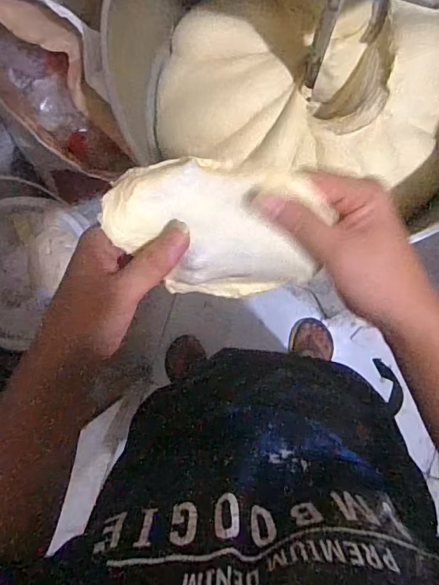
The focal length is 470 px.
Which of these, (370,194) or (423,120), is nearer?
(370,194)

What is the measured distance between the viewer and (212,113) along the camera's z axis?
65.9 centimetres

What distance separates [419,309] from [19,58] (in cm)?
80.9

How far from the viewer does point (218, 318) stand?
1.317 m

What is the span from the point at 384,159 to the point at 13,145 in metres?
0.841

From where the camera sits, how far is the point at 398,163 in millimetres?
619

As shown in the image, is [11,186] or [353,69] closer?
[353,69]

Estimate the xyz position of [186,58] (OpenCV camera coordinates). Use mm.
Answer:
(-47, -340, 675)

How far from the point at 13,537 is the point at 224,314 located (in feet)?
3.106

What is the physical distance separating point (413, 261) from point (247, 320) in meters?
1.044

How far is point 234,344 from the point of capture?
4.372 feet

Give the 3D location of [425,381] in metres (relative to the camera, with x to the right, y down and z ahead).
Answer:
(0.141, 0.061, 0.320)

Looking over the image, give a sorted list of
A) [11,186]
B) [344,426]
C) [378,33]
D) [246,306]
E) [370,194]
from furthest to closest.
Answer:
[246,306], [11,186], [378,33], [344,426], [370,194]

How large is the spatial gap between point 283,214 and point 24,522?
348 millimetres

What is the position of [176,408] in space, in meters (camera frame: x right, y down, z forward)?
(-0.048, 0.127, 0.510)

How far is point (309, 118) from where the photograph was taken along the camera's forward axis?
0.639m

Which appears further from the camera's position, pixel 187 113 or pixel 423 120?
pixel 187 113

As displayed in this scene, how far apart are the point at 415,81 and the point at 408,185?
0.131 m

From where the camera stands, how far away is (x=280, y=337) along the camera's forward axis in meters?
1.325

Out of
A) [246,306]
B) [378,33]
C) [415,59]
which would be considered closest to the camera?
[415,59]

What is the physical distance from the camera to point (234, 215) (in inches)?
11.57

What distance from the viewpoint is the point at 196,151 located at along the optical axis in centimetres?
68.2

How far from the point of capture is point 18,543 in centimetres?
40.4
